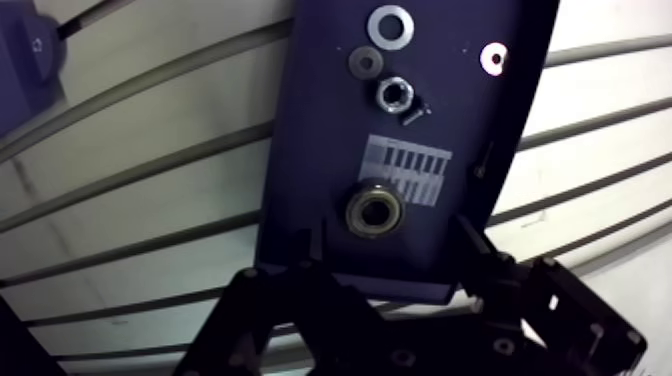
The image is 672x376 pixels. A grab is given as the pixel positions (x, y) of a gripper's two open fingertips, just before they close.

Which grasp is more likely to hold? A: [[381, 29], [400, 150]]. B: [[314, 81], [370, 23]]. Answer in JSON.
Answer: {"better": "A", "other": "misses"}

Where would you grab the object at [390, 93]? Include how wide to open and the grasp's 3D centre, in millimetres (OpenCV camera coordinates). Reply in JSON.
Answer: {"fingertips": [[362, 118], [418, 65]], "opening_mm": 41, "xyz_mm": [36, -52, 192]}

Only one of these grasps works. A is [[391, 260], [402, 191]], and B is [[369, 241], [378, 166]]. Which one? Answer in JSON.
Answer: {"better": "B", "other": "slips"}

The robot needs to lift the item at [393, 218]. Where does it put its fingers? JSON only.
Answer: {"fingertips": [[326, 219], [421, 192]]}

